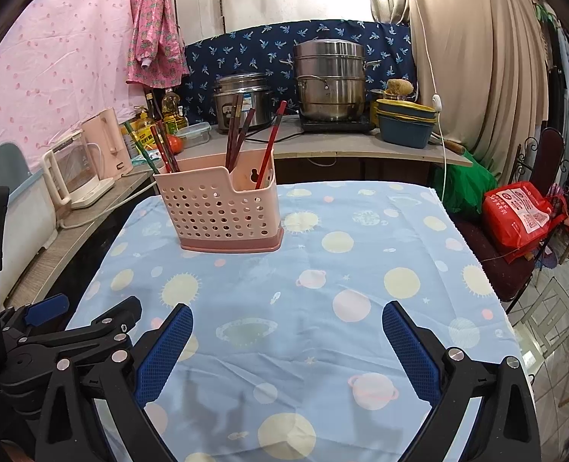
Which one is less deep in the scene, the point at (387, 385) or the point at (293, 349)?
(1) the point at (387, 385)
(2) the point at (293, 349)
1

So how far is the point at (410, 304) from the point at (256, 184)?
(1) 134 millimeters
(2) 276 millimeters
2

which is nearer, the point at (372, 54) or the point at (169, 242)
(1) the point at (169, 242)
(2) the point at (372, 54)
1

